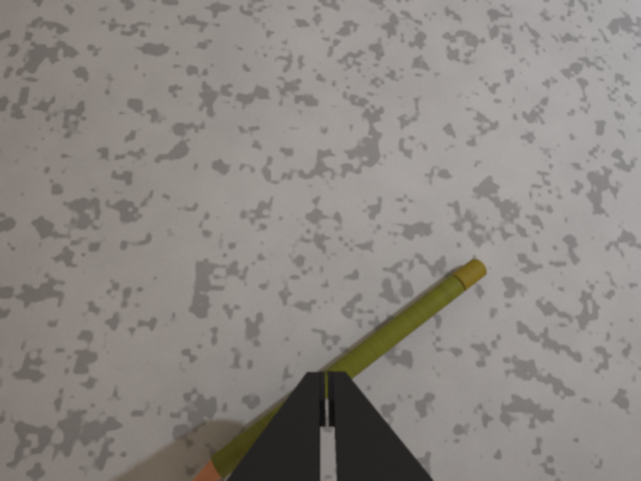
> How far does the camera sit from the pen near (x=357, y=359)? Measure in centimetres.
14.2 cm
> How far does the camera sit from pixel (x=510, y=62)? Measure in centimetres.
19.2 cm
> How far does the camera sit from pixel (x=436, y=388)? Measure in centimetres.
15.0 cm
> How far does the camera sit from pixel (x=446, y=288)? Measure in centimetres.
15.2 cm
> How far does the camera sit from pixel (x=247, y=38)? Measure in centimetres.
18.0 cm
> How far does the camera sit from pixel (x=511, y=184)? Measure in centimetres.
17.5 cm
